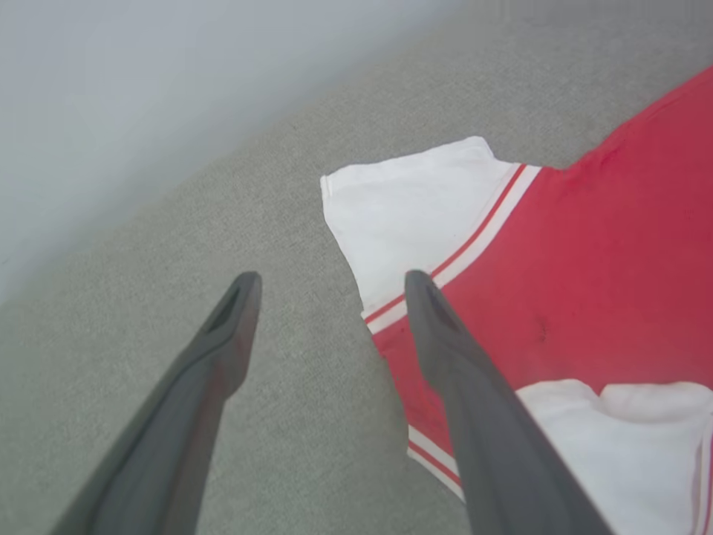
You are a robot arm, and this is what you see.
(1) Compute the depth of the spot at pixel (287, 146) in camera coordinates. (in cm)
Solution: Around 35.3 cm.
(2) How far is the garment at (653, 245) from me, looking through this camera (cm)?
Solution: Around 24.7 cm.
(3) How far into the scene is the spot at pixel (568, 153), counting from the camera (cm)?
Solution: Around 28.6 cm.
